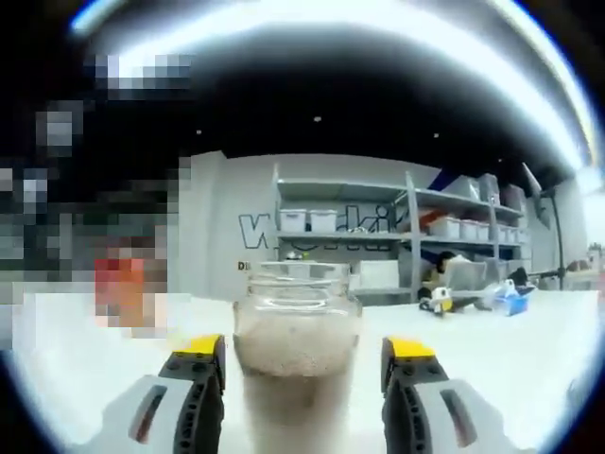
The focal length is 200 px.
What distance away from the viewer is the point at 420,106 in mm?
1588

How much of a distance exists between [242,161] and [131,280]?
9.334 ft

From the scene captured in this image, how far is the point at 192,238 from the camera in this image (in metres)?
2.426

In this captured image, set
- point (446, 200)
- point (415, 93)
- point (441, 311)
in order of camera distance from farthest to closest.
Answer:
point (446, 200), point (415, 93), point (441, 311)

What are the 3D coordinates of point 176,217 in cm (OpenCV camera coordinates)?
(-182.9, -39.4, 246.3)

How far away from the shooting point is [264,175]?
2.726 meters

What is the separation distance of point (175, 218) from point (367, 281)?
2670 millimetres

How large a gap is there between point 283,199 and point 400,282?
1864 millimetres

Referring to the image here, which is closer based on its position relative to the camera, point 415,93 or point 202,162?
point 415,93

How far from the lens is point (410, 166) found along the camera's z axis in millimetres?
2673

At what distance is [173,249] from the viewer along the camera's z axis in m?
2.411

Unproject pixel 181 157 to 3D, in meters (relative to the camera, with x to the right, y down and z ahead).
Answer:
(-1.980, -1.412, 2.593)

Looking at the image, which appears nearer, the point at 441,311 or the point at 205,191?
the point at 441,311

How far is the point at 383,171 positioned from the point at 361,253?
127.8cm

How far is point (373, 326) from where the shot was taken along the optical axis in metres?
0.516

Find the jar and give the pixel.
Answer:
(297,354)

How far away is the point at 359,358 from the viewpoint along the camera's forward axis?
1.023 feet

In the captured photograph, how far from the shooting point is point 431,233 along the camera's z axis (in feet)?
7.406
